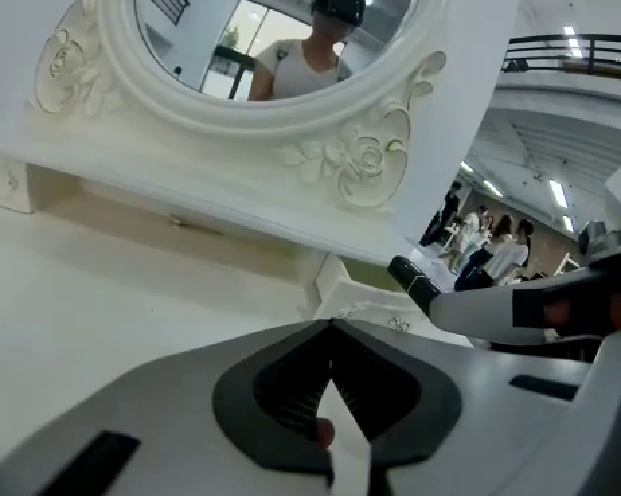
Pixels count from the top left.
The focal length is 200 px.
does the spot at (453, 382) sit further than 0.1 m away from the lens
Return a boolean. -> false
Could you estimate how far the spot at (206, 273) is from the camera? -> 23.2 cm
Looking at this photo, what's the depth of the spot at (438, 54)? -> 19.5 cm
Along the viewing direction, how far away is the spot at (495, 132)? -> 204.0 cm
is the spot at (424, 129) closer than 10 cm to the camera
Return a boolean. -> false
